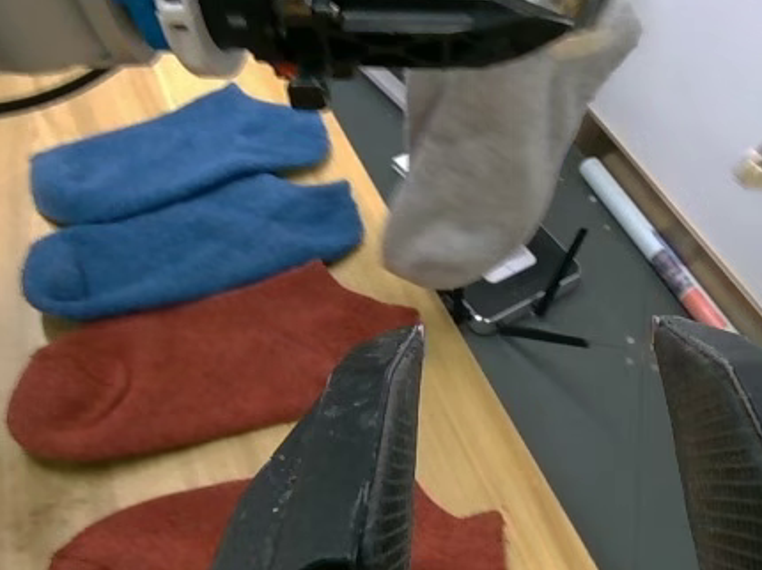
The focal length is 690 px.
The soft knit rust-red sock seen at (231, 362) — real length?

0.196 meters.

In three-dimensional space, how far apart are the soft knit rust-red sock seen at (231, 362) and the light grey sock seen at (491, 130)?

0.175 meters.

